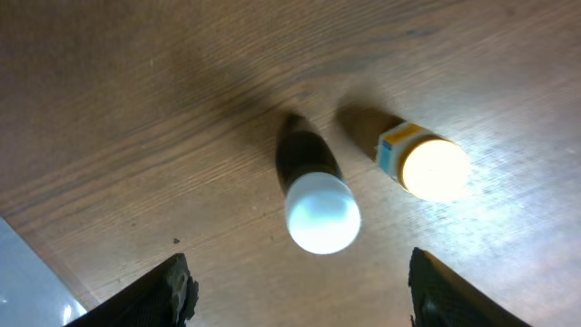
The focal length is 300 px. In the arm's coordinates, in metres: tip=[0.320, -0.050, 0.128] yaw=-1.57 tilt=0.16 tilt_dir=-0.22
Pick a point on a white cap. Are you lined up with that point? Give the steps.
White cap: at (323, 216)
Going straight down, the gripper lands at: (285, 232)
Error right in the picture ≈ 0.014 m
Error up in the picture ≈ 0.007 m
Picture right, in the arm's axes = (cos(yaw), sin(yaw)) = (cos(-1.57), sin(-1.57)) = (0.001, -1.000)
Picture up, in the arm's axes = (-sin(yaw), cos(yaw)) = (1.000, 0.001)
Move = error right * picture right + error up * picture up = 0.014 * (0.001, -1.000) + 0.007 * (1.000, 0.001) = (0.007, -0.014) m
Goal = tip + move = (0.320, -0.050) + (0.007, -0.014) = (0.327, -0.064) m
Distance to move = sqrt(0.007^2 + (-0.014)^2) = 0.016 m
Lined up (within 0.02 m)? 0.016 < 0.02, so yes
